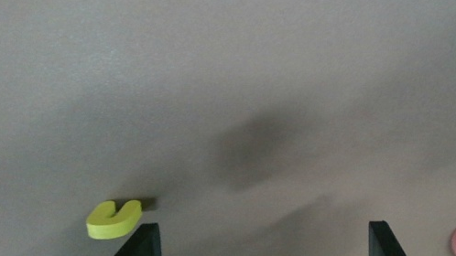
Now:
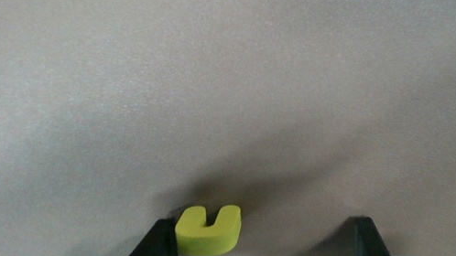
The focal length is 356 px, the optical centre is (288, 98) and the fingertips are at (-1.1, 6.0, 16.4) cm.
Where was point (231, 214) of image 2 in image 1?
[131, 208]
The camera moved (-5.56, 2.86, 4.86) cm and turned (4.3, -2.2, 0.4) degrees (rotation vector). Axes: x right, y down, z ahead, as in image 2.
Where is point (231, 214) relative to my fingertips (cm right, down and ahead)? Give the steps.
Same point in image 1: (131, 208)
Lens distortion: small
With the camera's turn undone = (131, 208) rotated by (-4.3, 2.2, -0.4) degrees = (144, 237)
Shift in x = 144 - 231 = -87 px
Pixels from centre = 144 - 288 = -144 px
Depth = (focal length * move right - pixels from centre * move ahead) / shift = (356 * (-5.56) - (-144) * 4.86) / (-87) = (-1979.36 - (-699.84)) / (-87) = -1279.52 / (-87) = 14.7 cm
Right of the camera = (x - centre x) * depth / focal length = (231 - 288) * 14.7 / 356 = -2.4 cm
Down from the camera = (y - centre y) * depth / focal length = (214 - 98) * 14.7 / 356 = 4.8 cm
Offset = (right, down, depth) - fingertips = (-2.4, 4.8, 14.7) - (-1.1, 6.0, 16.4) = (-1.3, -1.2, -1.7) cm
Between the fingers? maybe
